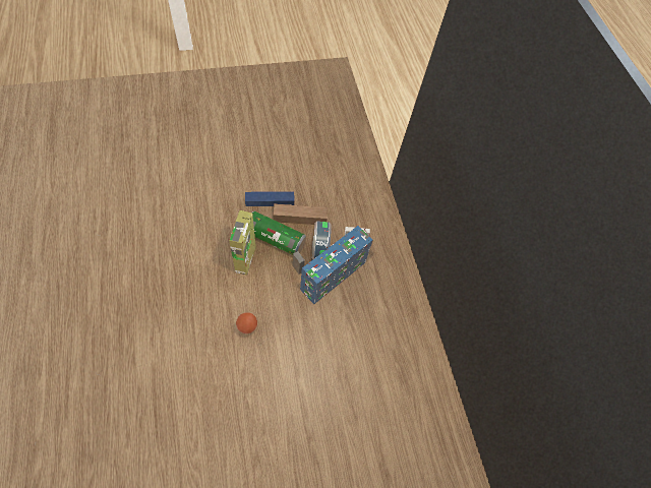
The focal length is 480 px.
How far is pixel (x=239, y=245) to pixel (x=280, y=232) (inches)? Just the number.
5.3

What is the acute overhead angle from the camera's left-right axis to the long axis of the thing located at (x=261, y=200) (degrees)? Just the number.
4

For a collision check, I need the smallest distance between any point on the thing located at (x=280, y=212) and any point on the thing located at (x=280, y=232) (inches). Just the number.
0.5

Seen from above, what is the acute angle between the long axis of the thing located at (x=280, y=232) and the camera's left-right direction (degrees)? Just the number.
26

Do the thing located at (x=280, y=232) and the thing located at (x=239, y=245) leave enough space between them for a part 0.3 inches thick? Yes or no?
Yes.

